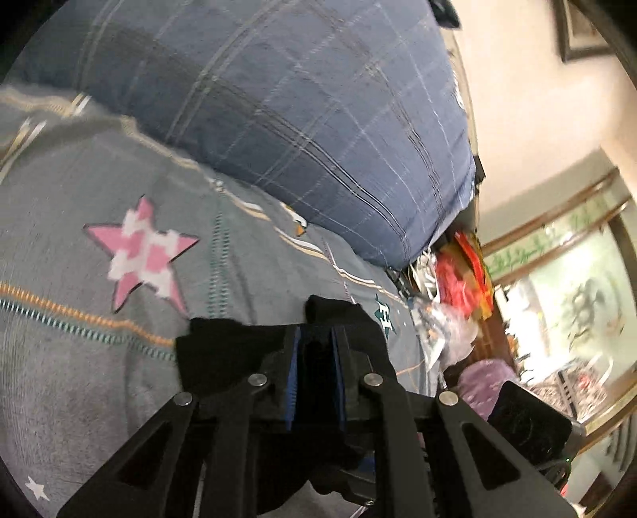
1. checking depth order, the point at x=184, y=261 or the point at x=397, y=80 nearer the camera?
the point at x=184, y=261
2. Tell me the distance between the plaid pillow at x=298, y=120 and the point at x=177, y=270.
23.7cm
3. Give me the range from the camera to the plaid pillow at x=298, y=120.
27.6cm
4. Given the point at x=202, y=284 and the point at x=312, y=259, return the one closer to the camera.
the point at x=202, y=284
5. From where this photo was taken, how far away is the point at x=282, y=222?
32.9cm
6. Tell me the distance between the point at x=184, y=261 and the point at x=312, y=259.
20.2cm
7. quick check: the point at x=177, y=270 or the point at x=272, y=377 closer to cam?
the point at x=272, y=377
